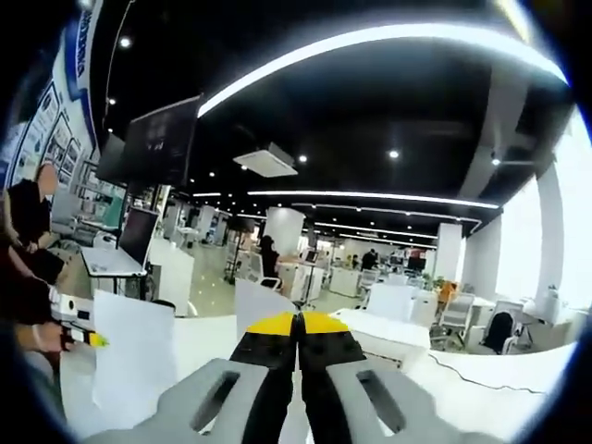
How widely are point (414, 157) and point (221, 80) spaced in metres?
3.138

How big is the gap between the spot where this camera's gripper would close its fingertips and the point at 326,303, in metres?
4.462

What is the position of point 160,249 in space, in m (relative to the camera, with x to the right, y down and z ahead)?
(-1.615, 0.292, 1.886)

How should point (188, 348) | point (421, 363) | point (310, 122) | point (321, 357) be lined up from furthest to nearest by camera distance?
point (310, 122), point (421, 363), point (188, 348), point (321, 357)

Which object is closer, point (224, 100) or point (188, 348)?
point (188, 348)

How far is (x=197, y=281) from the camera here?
3.541 meters

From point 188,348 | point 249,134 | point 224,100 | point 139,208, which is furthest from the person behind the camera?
point 249,134

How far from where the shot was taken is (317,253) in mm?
3693

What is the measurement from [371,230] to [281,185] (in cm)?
286.2

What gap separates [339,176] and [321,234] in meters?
2.139

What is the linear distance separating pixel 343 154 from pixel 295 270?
7.551 ft

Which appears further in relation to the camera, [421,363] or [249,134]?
[249,134]

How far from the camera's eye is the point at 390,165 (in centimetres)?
312.0

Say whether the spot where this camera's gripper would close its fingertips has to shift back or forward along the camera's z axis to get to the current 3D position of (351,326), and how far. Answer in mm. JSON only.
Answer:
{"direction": "forward", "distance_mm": 480}

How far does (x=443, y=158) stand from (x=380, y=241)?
3.372m

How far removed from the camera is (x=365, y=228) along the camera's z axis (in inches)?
214.10

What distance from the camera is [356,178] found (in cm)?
393.4

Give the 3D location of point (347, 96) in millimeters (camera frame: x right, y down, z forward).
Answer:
(622, -1578, 1964)

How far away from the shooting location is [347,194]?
170.87 inches

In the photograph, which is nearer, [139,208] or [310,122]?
[139,208]

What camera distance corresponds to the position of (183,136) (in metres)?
0.574

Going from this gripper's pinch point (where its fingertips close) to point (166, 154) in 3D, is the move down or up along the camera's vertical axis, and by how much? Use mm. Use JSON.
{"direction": "up", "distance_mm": 329}

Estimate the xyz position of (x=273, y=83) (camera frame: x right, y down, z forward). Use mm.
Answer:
(-293, -1762, 1956)

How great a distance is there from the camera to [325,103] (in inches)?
84.99

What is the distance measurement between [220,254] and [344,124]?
14.226ft

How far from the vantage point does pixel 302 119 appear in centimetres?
257.7

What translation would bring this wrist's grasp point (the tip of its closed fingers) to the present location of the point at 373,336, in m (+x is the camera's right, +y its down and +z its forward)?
(0.253, 0.331, 0.429)
